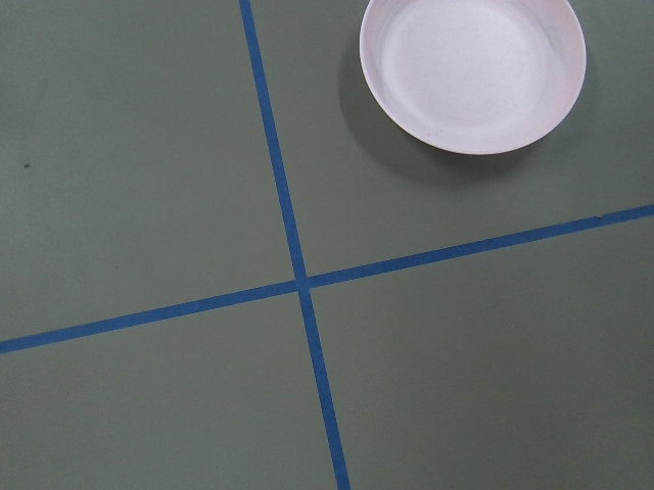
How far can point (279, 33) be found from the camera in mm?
445

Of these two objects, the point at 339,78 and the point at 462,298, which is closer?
the point at 462,298

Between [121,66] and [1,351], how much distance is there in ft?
0.889

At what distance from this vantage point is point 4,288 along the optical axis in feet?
1.326

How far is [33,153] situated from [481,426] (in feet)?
1.495

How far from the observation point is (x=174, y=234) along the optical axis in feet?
1.357

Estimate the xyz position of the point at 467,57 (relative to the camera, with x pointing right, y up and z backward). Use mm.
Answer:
(130, 175, -437)

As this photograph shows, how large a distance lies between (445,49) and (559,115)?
119 millimetres

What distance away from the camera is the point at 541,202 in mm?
423

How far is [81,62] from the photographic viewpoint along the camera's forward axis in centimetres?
43.8

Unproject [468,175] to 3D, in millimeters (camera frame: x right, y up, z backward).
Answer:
(127, 65, -426)

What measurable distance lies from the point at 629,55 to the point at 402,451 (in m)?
0.420

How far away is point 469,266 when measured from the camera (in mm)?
413

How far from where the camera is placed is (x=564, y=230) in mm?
419

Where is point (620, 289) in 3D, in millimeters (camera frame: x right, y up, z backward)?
(255, -37, -411)

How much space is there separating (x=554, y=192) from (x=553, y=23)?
0.154 metres

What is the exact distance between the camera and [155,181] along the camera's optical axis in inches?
16.57

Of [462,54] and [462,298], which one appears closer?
[462,298]

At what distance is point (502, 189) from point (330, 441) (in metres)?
0.264

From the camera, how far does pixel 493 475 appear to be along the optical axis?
1.266 feet

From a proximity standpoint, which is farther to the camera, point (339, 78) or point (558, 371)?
point (339, 78)
